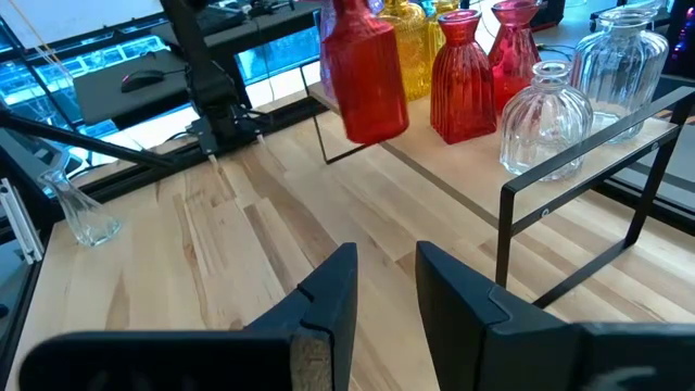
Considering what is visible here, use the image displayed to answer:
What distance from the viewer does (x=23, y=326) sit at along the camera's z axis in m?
0.47

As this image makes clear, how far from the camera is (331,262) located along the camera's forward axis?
89 mm

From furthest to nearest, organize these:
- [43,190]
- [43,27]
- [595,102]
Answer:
[43,27] > [43,190] > [595,102]

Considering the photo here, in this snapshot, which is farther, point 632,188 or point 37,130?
point 37,130

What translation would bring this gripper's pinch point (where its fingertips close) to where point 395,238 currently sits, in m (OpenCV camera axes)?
(0.046, 0.036, 0.359)

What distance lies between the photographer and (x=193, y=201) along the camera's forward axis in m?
0.63

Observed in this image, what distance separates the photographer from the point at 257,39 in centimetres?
109.6

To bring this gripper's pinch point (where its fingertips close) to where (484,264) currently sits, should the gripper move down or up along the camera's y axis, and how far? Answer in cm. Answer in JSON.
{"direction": "down", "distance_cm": 5.9}

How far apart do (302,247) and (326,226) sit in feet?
0.15

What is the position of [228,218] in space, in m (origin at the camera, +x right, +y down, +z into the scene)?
(-0.202, 0.035, 0.570)

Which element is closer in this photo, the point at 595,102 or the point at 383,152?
the point at 595,102

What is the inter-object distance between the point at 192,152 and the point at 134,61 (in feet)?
2.77

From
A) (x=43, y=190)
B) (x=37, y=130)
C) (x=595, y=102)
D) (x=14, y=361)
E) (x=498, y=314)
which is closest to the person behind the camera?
(x=498, y=314)

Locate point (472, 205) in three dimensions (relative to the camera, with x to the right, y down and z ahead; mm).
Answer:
(95, 7, 281)

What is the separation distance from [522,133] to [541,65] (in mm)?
54

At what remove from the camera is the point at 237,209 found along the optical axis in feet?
1.93

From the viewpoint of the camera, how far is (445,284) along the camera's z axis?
0.257ft

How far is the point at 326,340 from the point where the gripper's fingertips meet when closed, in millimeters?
57

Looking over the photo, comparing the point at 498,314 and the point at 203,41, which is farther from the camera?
the point at 203,41

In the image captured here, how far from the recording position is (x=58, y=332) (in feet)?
1.47

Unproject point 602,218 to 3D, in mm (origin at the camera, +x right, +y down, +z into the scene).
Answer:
(303, 26, 426)

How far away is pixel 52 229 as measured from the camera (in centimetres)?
64.4

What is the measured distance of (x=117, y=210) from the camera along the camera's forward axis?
0.66 meters

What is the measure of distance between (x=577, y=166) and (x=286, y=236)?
0.37 metres

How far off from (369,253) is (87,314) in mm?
382

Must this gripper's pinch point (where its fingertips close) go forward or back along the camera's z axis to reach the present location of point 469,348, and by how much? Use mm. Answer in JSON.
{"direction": "back", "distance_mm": 41}

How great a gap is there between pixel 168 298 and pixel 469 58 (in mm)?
454
